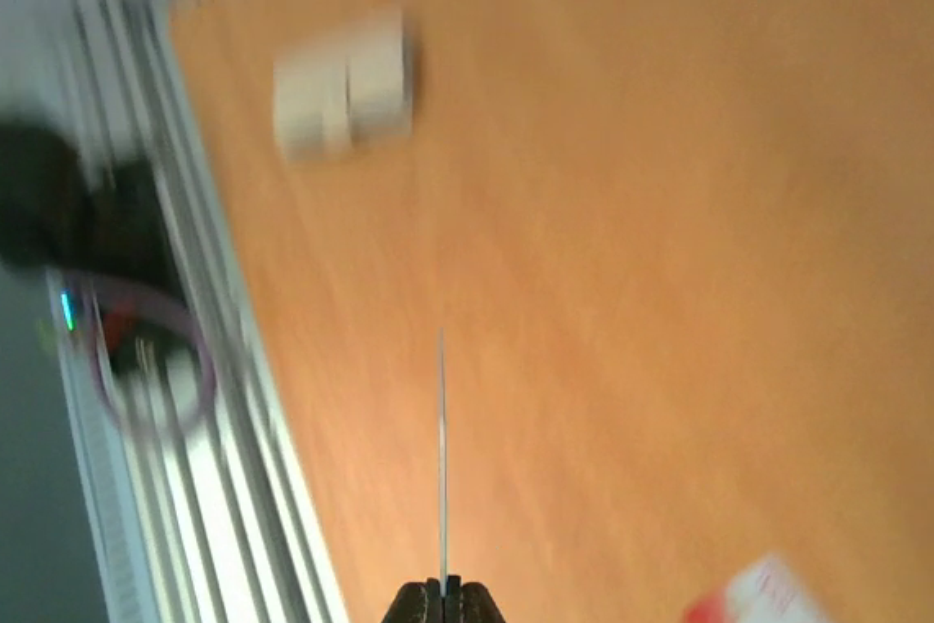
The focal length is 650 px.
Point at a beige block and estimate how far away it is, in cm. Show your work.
Position in the image: (347, 82)
Edges: (272, 114), (414, 64)
Span in the image = √((414 − 272)² + (114 − 64)²) = 151 px
Physical span ≈ 11.2 cm
Depth = focal length × physical span / span in the image = 650 × 11.2 / 151 = 48.2 cm
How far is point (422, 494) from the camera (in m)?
0.384
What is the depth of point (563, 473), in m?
0.358
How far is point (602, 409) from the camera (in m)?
0.359
